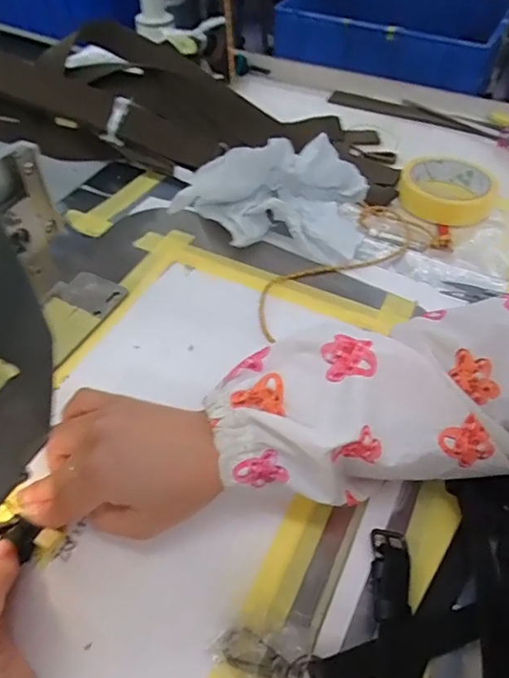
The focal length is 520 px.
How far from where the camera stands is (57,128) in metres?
0.559

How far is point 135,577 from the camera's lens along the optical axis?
295 millimetres

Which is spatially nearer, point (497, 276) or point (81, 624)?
point (81, 624)

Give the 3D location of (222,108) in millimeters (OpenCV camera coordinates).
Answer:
(-37, -270, 608)

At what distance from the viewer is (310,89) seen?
0.734 meters

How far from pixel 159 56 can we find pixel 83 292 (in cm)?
33.4

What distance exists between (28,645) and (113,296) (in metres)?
0.252

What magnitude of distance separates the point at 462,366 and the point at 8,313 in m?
0.223

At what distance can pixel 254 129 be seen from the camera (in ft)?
2.039

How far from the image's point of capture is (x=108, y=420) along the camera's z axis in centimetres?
28.1

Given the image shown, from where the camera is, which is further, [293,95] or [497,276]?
[293,95]

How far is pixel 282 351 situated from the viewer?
0.306 m

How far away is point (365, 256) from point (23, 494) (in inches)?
13.11

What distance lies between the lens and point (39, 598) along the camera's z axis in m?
0.284

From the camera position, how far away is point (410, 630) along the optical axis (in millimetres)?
271

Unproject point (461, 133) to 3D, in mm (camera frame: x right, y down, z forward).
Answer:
(259, -258, 650)

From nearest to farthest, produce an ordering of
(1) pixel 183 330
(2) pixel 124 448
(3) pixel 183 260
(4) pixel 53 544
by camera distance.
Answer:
(2) pixel 124 448, (4) pixel 53 544, (1) pixel 183 330, (3) pixel 183 260

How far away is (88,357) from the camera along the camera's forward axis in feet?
1.281

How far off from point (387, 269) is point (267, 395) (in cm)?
22.9

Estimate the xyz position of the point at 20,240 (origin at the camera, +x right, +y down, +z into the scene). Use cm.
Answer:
(-17.3, -7.3, 38.3)

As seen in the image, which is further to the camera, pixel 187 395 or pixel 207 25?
pixel 207 25

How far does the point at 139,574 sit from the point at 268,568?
0.073 meters

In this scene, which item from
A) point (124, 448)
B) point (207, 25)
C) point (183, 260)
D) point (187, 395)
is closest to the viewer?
point (124, 448)
